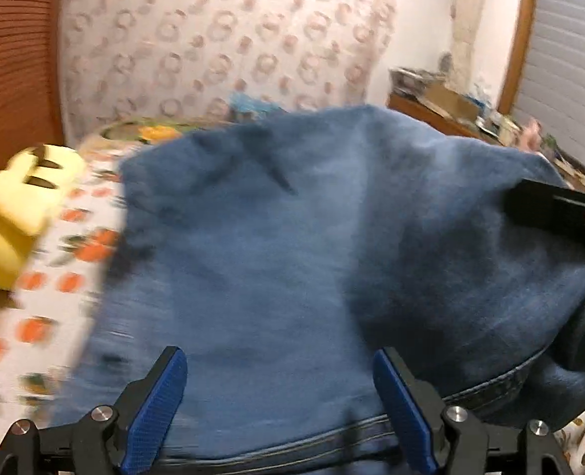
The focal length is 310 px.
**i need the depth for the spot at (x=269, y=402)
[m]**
Depth: 0.12m.

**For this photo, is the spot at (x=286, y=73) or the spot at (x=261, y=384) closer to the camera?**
The spot at (x=261, y=384) is the nearer one.

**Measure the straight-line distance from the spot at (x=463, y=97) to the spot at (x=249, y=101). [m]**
roughly 1.37m

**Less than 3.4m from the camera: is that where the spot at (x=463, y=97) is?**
Yes.

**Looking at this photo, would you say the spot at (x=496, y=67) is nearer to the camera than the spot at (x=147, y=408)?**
No.

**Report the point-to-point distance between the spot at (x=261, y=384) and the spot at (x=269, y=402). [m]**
~0.01m

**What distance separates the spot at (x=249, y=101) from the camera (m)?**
1.92m or so.

